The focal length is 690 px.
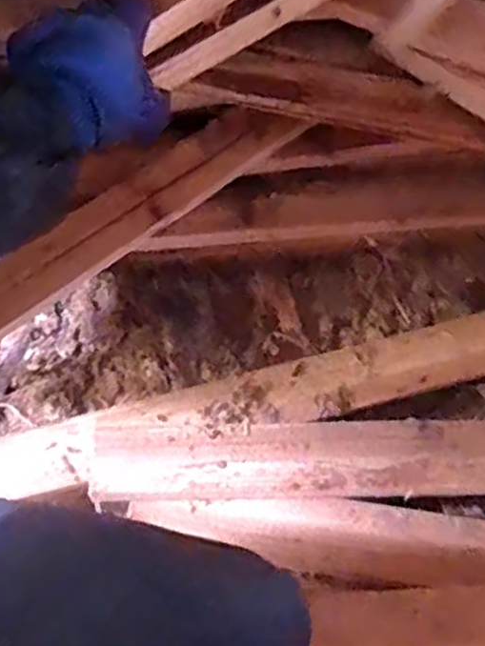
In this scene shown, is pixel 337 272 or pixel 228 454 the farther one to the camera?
pixel 337 272

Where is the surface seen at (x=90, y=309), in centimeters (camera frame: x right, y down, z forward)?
(-14.2, -1.4, 64.6)

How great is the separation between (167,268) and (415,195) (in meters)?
0.24

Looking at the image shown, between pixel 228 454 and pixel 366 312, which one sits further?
pixel 366 312

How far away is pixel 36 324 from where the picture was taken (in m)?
0.65

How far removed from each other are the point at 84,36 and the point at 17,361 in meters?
0.32

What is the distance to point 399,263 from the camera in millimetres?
640

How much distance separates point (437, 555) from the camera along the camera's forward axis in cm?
49.7

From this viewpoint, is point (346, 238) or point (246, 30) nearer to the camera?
point (246, 30)

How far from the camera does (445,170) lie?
64.5cm

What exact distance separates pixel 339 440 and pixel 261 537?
0.09 meters

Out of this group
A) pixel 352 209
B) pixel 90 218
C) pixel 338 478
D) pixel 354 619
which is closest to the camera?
pixel 354 619

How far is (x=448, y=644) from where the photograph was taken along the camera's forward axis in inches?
17.60

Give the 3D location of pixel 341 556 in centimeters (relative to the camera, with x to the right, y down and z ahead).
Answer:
(6.9, 16.2, 50.1)

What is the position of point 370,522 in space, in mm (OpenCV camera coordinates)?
(91, 142, 513)

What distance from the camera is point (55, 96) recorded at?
0.40 m

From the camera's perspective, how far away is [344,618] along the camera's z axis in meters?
0.45

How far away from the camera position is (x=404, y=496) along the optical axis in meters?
0.52

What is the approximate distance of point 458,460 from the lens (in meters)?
0.52

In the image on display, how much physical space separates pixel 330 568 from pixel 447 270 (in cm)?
28.7

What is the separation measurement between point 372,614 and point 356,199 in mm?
350

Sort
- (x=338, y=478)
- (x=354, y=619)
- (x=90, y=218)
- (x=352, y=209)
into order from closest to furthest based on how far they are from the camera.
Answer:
(x=354, y=619), (x=338, y=478), (x=90, y=218), (x=352, y=209)

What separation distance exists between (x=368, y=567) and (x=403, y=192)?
329 mm
